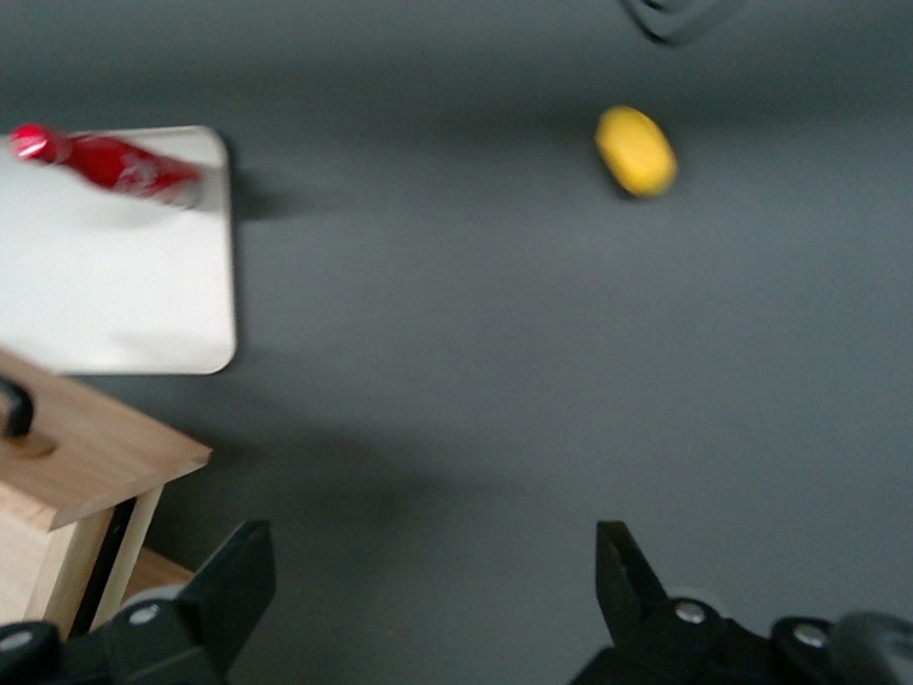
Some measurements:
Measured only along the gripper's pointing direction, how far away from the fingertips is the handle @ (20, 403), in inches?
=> 7.0 in or so.
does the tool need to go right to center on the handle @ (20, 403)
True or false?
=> false
